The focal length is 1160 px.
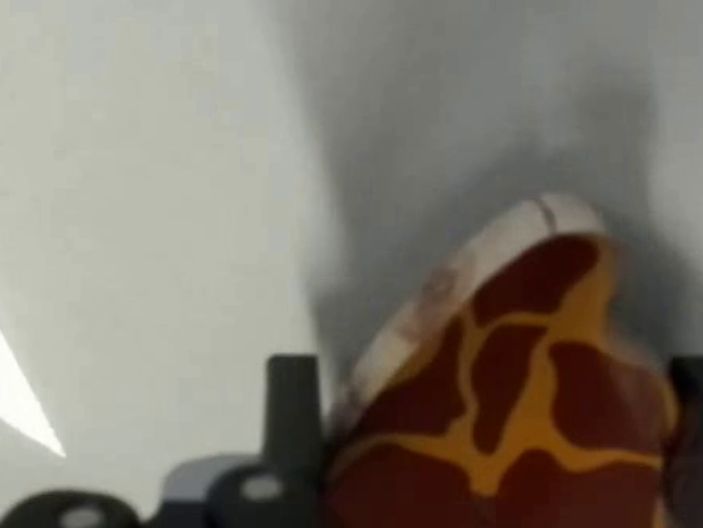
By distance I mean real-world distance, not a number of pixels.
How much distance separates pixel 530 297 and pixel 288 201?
36 mm

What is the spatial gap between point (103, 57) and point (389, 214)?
45 mm

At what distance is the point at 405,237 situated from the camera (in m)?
0.166

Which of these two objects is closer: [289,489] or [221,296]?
[289,489]

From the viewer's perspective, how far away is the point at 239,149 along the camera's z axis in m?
0.158

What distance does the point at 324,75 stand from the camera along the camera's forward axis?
152 millimetres

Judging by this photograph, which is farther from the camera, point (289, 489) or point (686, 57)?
point (686, 57)

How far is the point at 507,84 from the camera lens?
0.154 metres

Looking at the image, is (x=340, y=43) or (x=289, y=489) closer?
(x=289, y=489)

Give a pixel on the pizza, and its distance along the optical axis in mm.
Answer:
(506, 527), 159 mm

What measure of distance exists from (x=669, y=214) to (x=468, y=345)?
0.117 ft

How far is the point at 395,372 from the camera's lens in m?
0.155

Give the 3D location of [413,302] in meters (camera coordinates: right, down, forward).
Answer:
(0.008, 0.005, 0.158)

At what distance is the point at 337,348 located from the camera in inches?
6.91

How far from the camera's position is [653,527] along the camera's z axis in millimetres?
164

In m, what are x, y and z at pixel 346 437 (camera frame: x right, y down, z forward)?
(-0.001, 0.023, 0.156)

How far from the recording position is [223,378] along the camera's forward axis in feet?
0.585

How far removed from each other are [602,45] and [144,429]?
91mm
